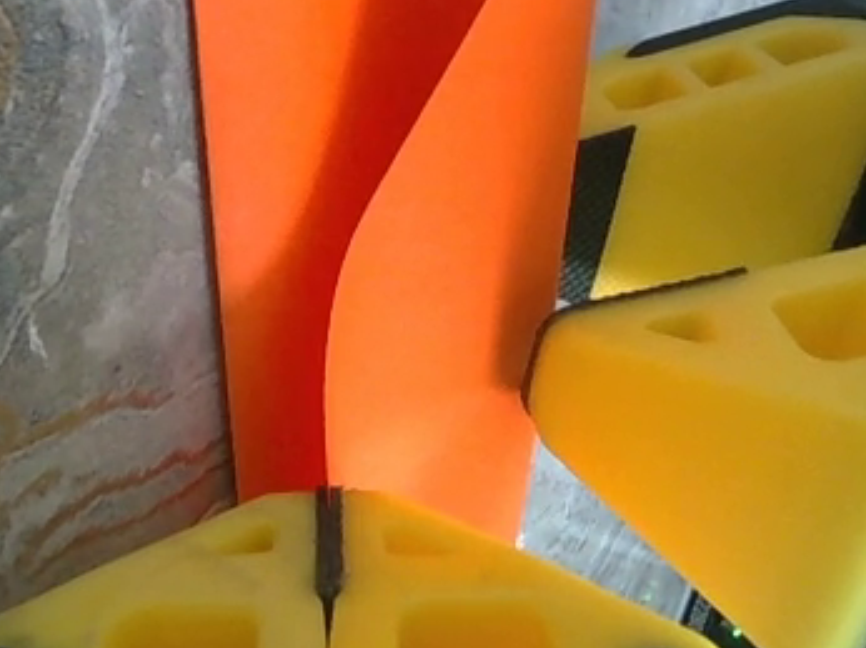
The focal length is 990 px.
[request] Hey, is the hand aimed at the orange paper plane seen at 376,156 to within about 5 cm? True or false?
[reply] True.
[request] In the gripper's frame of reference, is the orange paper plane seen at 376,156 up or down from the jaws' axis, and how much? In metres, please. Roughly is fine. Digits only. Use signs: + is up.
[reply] 0.03
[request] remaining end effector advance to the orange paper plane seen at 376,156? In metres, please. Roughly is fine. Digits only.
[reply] 0.02
